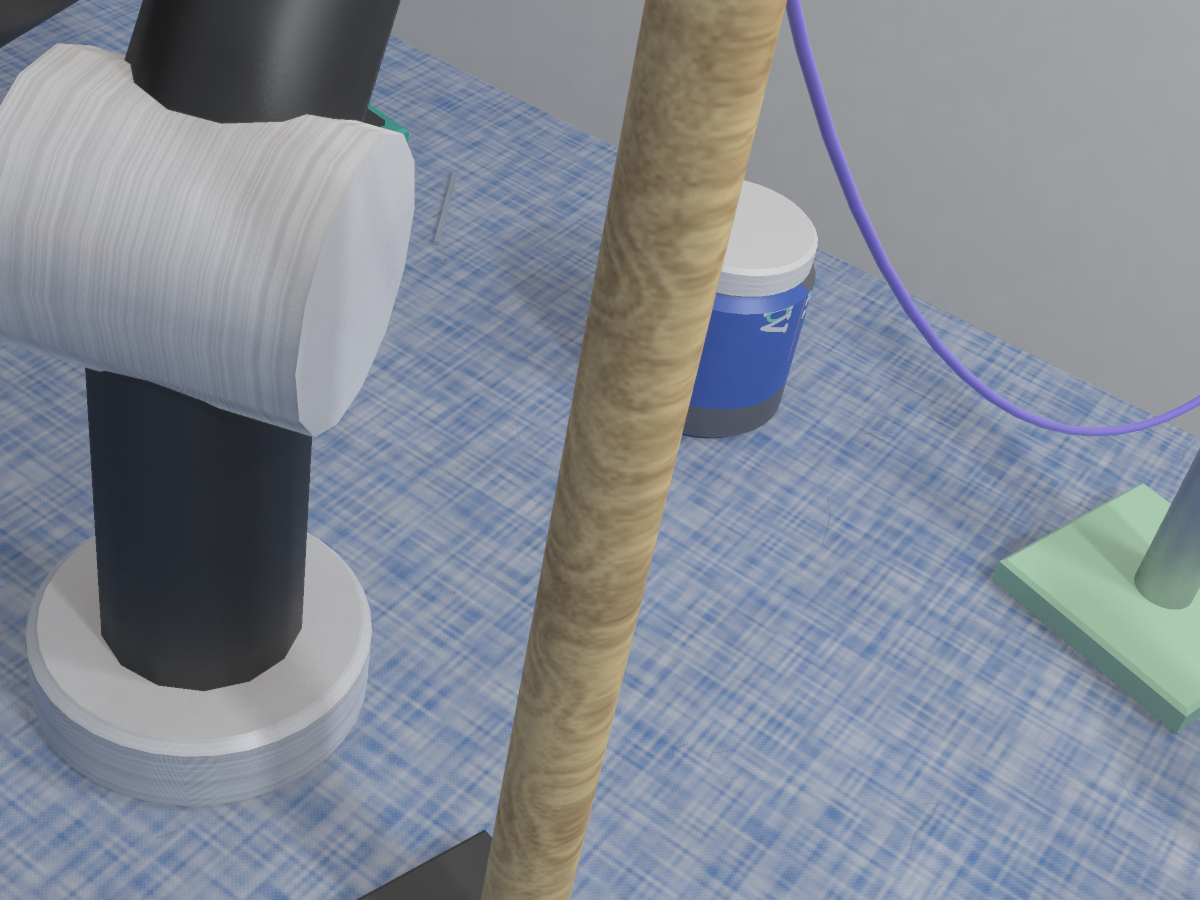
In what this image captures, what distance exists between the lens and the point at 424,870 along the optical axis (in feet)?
1.849

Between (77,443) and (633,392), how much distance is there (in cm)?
42.5

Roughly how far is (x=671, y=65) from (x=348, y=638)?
0.347 meters

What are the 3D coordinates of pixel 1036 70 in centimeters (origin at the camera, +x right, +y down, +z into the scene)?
(27.8, -24.2, 107.2)

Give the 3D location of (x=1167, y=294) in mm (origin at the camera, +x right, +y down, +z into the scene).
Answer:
(369, -101, 1094)

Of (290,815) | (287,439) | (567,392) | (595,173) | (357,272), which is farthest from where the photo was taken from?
(595,173)

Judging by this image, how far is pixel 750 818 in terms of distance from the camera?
619mm

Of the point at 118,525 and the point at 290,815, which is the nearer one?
the point at 118,525

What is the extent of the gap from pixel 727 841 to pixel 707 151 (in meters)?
0.354

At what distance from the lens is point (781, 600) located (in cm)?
70.8

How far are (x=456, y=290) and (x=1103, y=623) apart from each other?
1.139ft

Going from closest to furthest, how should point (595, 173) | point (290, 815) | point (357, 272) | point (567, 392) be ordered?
1. point (357, 272)
2. point (290, 815)
3. point (567, 392)
4. point (595, 173)

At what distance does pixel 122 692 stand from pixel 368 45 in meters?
0.238

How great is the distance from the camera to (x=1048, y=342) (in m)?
1.162

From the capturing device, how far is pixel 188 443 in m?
0.507

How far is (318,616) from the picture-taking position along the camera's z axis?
2.017 ft

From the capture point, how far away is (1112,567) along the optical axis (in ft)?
2.403

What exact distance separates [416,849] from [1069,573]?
0.312 m

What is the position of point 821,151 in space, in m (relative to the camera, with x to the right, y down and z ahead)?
(0.157, -0.212, 1.194)

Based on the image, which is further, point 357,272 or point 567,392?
point 567,392

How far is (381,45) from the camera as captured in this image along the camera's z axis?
498mm

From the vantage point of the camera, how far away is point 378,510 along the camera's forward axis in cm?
71.2

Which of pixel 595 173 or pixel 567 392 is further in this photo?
pixel 595 173
